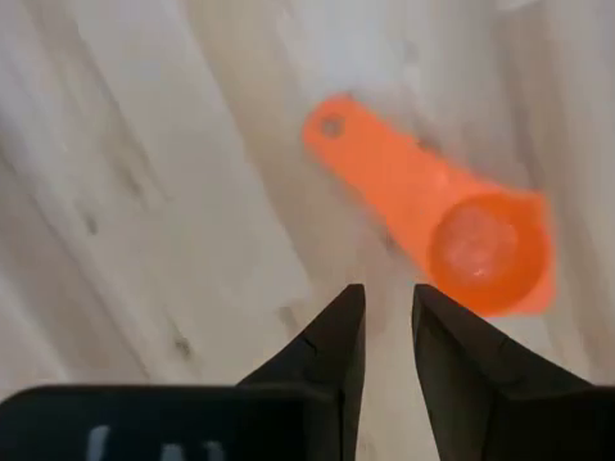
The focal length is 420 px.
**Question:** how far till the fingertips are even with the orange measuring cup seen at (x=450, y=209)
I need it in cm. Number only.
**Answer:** 8.7

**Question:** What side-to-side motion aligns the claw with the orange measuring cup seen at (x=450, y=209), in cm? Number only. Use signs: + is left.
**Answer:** -3.5

